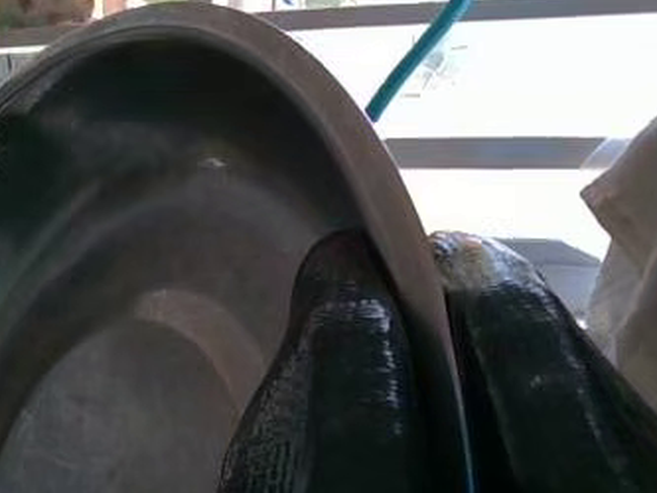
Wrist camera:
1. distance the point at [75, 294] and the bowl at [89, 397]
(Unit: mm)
26 millimetres
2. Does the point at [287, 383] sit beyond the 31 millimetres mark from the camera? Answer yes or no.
yes
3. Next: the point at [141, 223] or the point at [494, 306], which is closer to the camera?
the point at [494, 306]
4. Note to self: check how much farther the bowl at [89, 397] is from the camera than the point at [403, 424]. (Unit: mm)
118 millimetres
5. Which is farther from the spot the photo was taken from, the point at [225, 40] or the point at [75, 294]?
the point at [75, 294]
